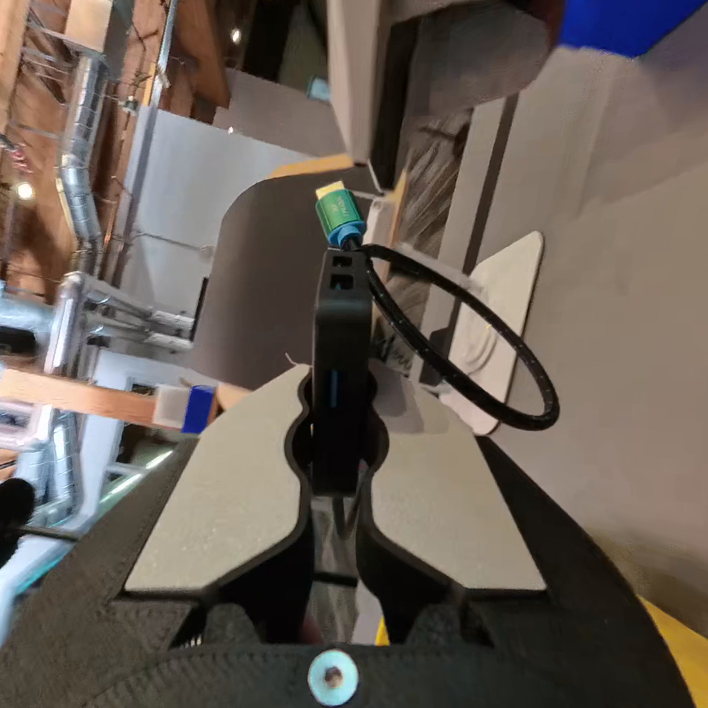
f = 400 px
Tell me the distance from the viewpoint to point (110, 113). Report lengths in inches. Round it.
159 inches

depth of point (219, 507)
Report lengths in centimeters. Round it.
7 centimeters

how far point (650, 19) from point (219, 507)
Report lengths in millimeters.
461 millimeters

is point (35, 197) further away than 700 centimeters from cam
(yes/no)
No

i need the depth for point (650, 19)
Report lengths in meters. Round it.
0.35 meters

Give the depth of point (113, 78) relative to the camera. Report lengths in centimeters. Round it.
321 centimeters

